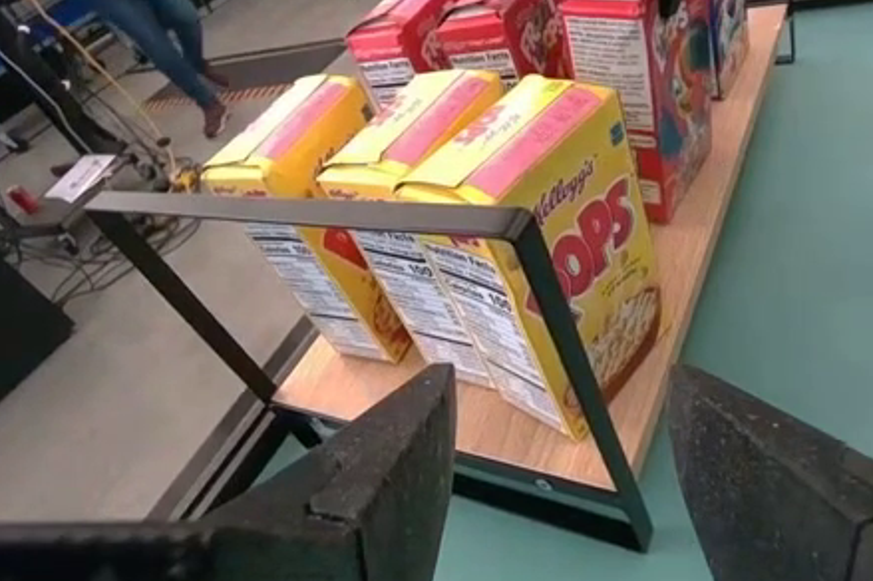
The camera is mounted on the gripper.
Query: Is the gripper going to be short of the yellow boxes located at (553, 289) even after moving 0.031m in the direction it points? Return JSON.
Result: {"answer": true}
